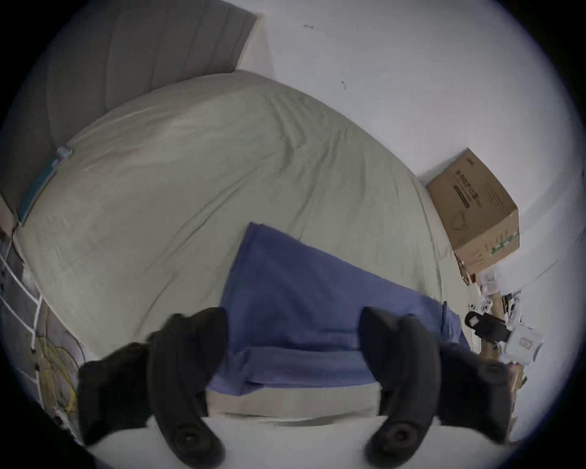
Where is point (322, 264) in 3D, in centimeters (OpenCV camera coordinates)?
(3.8, 3.9, 22.4)

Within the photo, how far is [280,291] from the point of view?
0.590 ft

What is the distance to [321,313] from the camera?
0.188 m

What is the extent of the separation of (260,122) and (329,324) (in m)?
0.423

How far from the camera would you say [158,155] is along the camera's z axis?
191mm

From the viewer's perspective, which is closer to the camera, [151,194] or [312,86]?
[151,194]

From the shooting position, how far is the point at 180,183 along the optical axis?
0.621 feet

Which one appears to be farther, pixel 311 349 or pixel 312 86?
pixel 312 86

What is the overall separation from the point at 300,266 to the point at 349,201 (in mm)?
198

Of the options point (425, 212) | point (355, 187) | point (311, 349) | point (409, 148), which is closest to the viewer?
point (311, 349)

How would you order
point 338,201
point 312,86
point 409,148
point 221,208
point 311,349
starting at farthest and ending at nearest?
point 409,148, point 312,86, point 338,201, point 221,208, point 311,349

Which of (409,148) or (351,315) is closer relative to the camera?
(351,315)

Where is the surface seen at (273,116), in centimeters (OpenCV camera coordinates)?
(-5.4, -32.3, 39.9)

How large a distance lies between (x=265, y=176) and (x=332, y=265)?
169mm

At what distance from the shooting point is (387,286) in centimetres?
26.3

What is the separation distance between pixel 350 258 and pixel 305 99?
2.587 ft

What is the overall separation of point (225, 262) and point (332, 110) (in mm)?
952

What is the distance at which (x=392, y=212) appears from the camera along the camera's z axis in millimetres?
426

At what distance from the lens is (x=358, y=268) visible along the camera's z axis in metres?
0.254

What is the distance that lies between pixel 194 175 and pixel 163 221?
0.082 meters

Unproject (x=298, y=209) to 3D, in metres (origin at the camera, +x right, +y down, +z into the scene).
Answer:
(0.008, -0.038, 0.259)

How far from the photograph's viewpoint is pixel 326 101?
0.787 meters

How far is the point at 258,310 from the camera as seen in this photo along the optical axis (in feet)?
0.524
